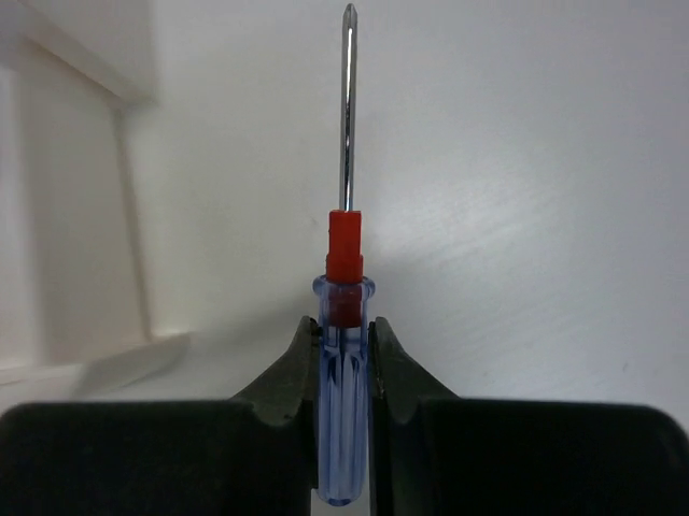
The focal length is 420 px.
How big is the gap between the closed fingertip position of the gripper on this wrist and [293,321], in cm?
6.7

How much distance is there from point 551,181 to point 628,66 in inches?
2.68

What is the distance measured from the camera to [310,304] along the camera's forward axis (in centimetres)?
21.0

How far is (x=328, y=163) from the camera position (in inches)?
8.44

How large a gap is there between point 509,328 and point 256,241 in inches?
5.15

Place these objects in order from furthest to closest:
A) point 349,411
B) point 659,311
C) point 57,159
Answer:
point 57,159
point 659,311
point 349,411

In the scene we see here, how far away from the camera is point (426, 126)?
0.693 feet

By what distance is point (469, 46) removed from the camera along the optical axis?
0.696ft

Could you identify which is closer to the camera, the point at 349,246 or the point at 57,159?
the point at 349,246

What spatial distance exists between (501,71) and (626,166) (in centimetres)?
7.6

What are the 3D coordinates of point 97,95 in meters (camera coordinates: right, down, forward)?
(-0.138, -0.091, 0.229)

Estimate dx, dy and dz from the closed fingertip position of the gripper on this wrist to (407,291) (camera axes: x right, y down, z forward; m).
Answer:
(0.030, -0.008, 0.057)

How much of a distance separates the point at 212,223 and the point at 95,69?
0.364 ft

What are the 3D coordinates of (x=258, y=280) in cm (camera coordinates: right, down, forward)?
(-4.6, 1.0, 21.3)

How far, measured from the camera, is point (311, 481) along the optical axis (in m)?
0.08

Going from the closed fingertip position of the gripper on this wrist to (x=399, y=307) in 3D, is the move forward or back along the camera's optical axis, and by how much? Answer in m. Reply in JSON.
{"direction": "forward", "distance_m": 0.057}

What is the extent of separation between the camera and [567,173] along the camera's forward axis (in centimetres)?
20.3

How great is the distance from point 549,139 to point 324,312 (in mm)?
152

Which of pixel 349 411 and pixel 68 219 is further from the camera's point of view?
pixel 68 219

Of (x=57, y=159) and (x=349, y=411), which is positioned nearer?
(x=349, y=411)

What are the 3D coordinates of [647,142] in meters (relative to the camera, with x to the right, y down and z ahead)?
(0.142, -0.057, 0.200)

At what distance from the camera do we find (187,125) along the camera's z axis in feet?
0.73

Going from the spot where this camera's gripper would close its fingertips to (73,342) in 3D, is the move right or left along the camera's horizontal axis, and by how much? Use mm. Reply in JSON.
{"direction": "left", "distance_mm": 100}

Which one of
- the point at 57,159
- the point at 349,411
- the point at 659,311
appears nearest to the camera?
the point at 349,411

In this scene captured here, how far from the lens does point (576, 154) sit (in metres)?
0.20

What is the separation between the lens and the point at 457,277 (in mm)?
204

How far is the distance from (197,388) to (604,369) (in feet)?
0.64
